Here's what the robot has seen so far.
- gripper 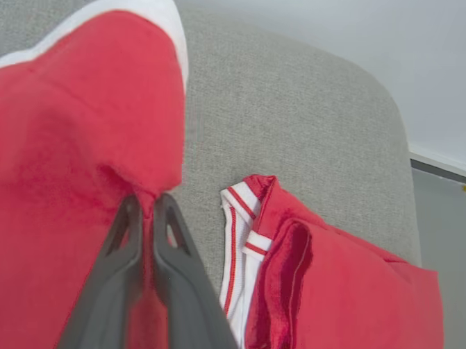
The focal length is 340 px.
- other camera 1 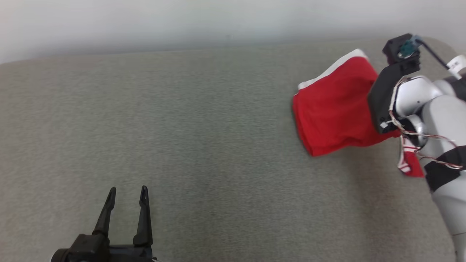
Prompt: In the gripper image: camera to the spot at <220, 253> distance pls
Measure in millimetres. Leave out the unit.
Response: 241

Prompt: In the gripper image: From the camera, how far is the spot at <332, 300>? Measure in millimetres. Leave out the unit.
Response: 236

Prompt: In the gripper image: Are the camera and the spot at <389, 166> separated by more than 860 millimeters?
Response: No

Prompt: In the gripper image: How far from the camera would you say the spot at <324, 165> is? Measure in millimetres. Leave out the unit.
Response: 323

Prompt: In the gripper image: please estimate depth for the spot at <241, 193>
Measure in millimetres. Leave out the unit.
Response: 249

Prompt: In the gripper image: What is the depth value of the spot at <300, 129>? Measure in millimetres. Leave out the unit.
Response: 321

